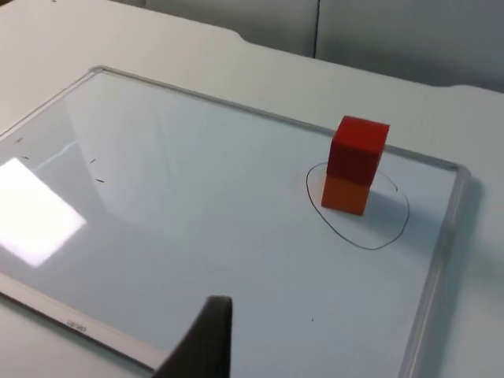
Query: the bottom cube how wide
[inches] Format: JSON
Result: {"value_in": 1.9}
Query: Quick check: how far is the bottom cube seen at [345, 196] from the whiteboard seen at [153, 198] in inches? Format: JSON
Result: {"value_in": 8.8}
